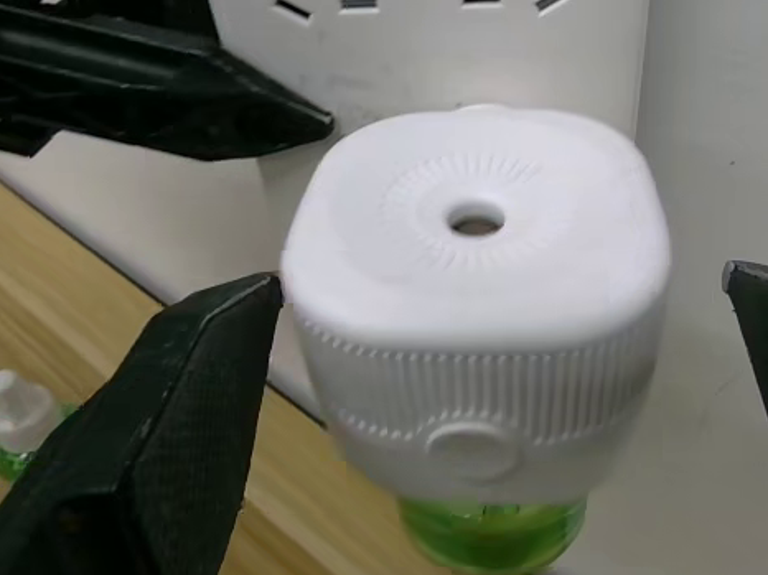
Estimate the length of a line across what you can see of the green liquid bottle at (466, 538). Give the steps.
Real size ≈ 3.4 cm
Edges: (409, 538), (573, 539)
Size in pixels = √((573 − 409)² + (539 − 538)²) = 164 px
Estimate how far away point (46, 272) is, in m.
0.454
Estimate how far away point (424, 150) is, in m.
0.110
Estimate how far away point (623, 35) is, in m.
0.120
